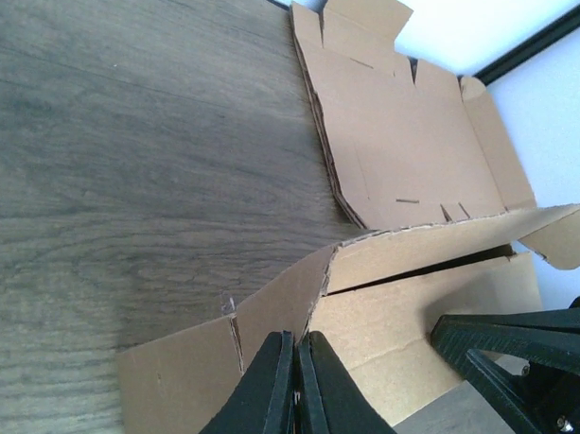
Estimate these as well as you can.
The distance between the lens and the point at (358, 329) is 16.3 cm.
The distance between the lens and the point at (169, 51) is 39.9 cm.
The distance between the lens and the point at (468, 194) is 68.6 cm.
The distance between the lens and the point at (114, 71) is 35.0 cm.
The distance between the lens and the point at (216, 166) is 37.9 cm.
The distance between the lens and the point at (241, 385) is 6.4 cm.
